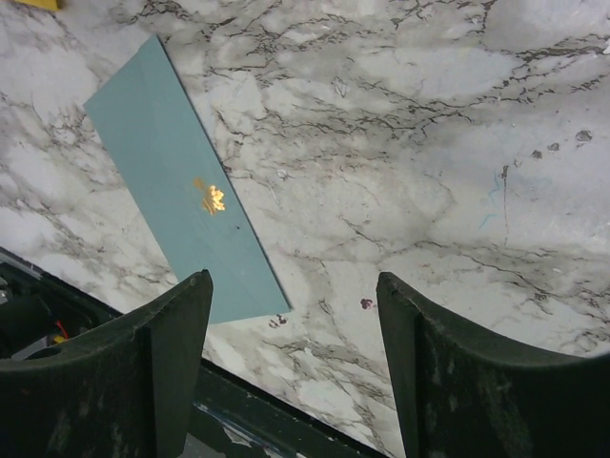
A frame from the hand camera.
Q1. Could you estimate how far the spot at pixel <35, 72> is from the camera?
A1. I'd estimate 33.2 centimeters.

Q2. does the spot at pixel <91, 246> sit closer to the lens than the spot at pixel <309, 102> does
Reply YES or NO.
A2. NO

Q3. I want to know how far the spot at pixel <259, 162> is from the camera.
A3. About 25.7 centimeters.

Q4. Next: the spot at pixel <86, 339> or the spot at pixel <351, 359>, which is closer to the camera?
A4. The spot at pixel <86, 339>.

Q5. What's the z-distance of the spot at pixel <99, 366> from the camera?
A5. About 6.9 centimeters from the camera.

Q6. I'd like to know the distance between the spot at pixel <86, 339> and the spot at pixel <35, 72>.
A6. Around 35.6 centimeters.

